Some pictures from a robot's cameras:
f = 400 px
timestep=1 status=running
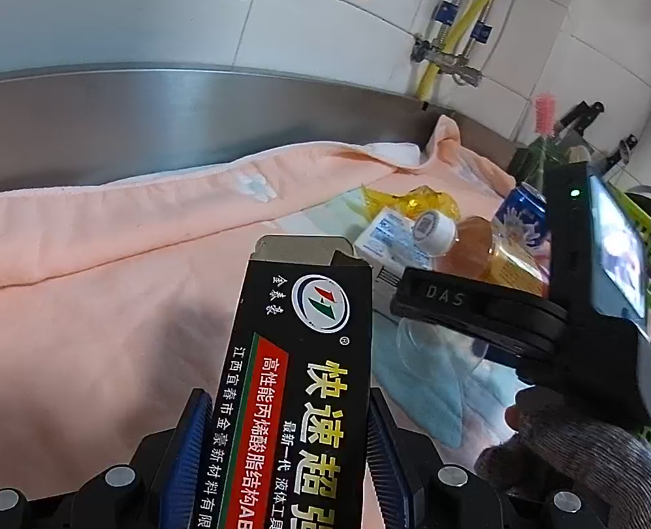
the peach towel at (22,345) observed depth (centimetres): 17
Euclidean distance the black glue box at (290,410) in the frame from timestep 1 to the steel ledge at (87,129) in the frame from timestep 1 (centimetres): 27
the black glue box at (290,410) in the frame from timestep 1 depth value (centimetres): 10
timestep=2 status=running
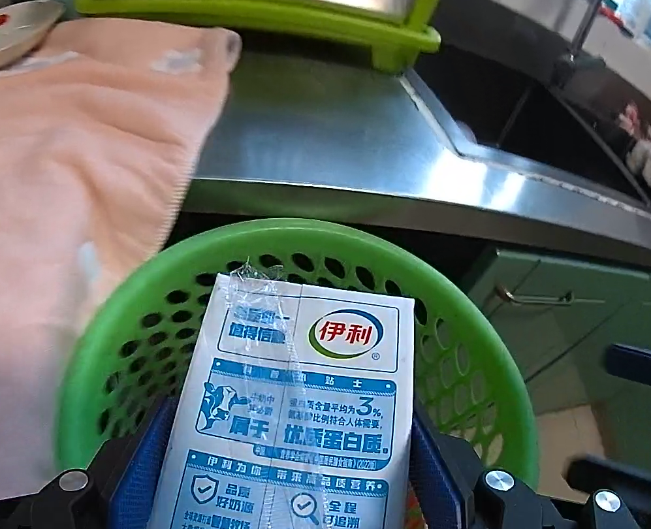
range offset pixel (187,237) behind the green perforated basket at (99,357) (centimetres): 8
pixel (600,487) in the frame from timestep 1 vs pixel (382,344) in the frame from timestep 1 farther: pixel (382,344) in the frame from timestep 1
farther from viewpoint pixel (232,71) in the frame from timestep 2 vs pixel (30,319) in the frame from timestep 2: pixel (232,71) in the frame from timestep 2
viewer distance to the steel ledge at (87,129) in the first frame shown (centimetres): 25
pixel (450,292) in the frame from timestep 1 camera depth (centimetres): 18
